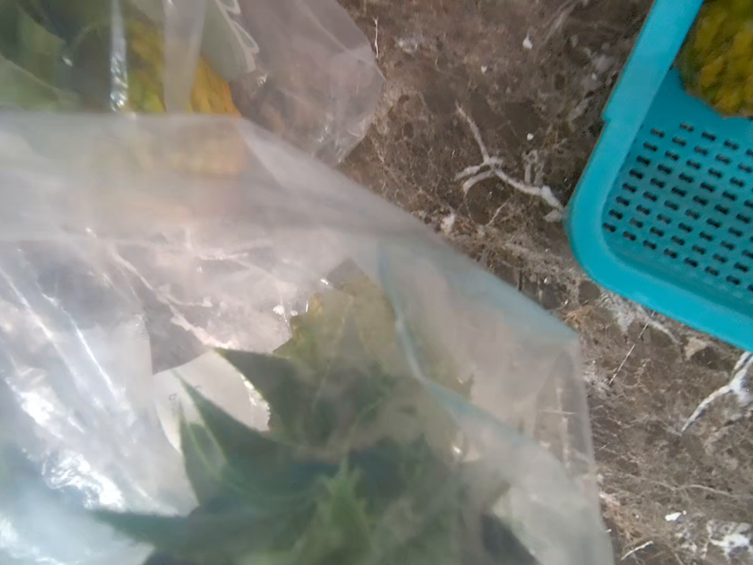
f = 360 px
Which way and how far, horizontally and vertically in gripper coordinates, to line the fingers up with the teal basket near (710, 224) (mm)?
258mm to the right; 31mm up
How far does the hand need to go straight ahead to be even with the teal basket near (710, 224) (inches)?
7.6in
